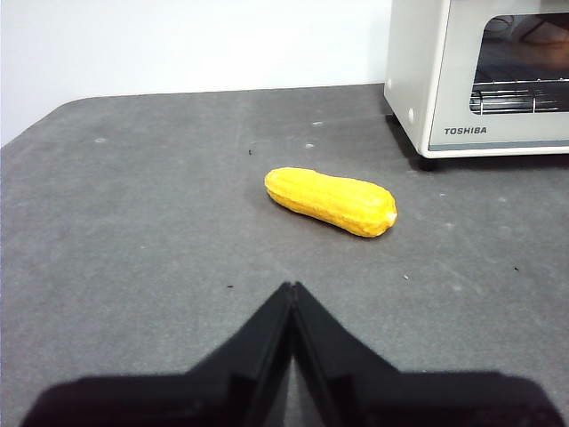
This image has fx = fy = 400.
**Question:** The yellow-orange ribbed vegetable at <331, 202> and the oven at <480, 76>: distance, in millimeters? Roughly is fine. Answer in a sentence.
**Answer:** The vector from the yellow-orange ribbed vegetable at <331, 202> to the oven at <480, 76> has a length of 186 mm.

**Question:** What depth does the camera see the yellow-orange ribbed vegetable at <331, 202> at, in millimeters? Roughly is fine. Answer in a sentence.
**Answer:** The camera sees the yellow-orange ribbed vegetable at <331, 202> at a depth of 343 mm.

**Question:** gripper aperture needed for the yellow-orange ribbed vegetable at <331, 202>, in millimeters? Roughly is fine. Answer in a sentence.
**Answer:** The yellow-orange ribbed vegetable at <331, 202> has a width of 40 mm.

